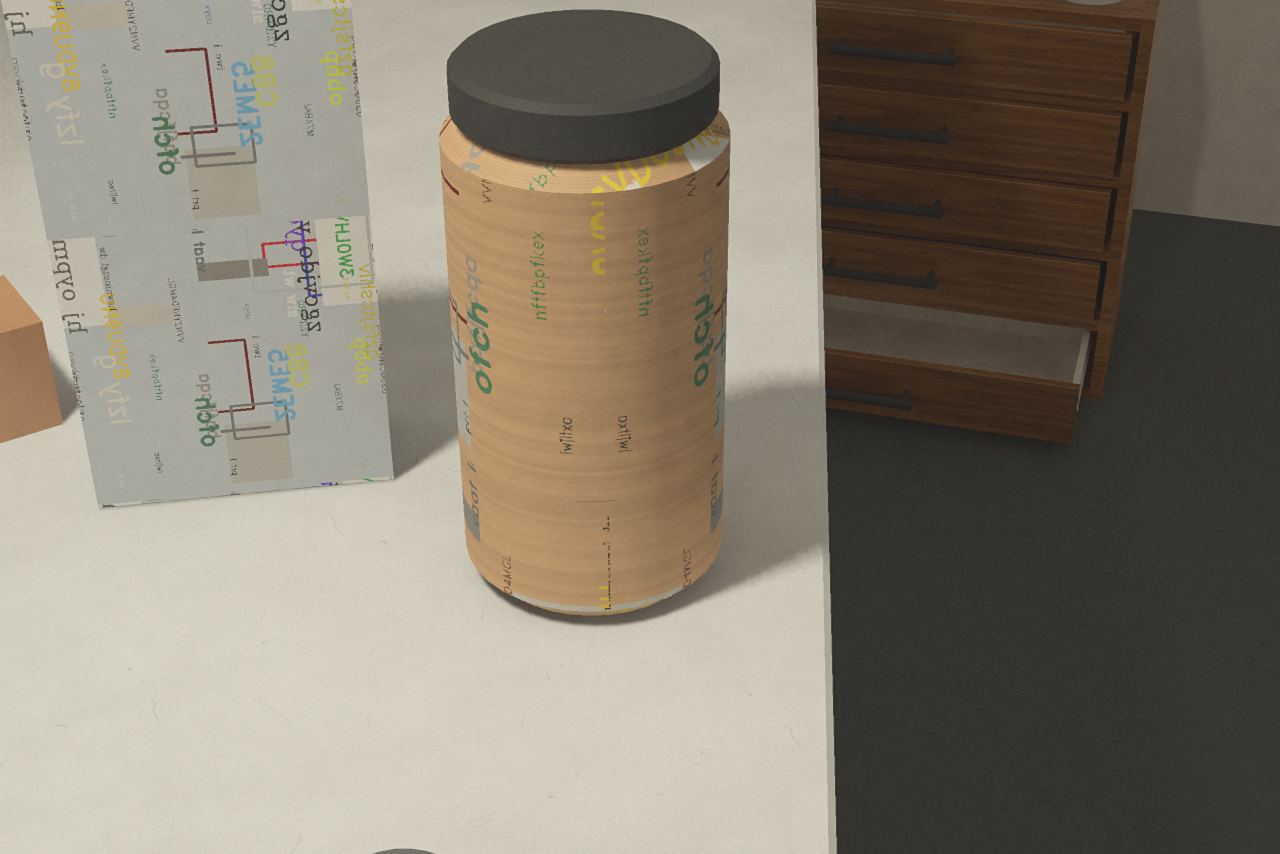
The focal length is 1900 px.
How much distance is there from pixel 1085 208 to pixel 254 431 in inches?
70.67

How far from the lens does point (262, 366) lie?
0.540 meters

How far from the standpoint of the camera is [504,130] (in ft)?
1.441

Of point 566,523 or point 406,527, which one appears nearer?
point 566,523

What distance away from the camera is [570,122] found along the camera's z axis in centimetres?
43.3

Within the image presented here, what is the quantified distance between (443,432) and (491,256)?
0.143 m

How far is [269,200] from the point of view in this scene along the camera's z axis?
514mm

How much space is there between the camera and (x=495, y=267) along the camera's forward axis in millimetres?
457

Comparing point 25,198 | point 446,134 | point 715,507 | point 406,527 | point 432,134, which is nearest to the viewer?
point 446,134

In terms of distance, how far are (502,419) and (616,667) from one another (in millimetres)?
72

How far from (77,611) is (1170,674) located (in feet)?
5.115

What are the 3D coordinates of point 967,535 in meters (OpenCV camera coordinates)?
(0.363, 0.120, 2.106)

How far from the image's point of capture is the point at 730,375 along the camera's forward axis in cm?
61.9

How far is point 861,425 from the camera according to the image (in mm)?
2301

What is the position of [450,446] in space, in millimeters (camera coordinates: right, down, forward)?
(-58, 6, 584)

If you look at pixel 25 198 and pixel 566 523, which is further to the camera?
pixel 25 198

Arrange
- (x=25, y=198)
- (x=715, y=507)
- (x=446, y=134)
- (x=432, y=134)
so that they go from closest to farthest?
(x=446, y=134) → (x=715, y=507) → (x=25, y=198) → (x=432, y=134)

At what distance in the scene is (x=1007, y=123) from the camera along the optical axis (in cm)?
218.6

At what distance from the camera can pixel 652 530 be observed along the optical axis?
0.495 meters

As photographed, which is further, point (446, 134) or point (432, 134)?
point (432, 134)

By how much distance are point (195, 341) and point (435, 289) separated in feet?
0.492

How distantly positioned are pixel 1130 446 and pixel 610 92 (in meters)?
1.916

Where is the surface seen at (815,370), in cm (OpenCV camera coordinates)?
(5.7, -1.9, 62.2)
